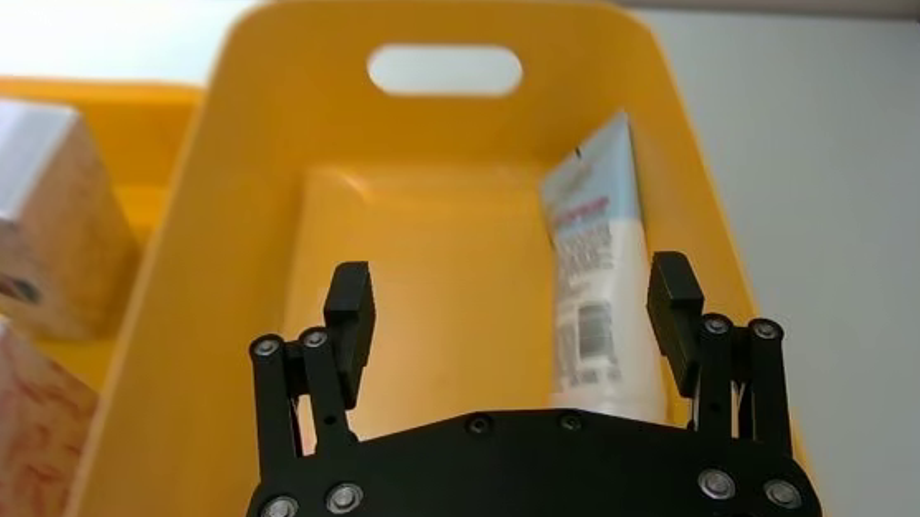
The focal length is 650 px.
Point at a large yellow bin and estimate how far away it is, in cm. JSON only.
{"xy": [314, 170], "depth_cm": 37.5}
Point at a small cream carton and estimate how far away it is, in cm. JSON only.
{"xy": [47, 237], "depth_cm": 25.3}
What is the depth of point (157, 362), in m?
0.211
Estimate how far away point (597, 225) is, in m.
0.319
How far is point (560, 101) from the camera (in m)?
0.357
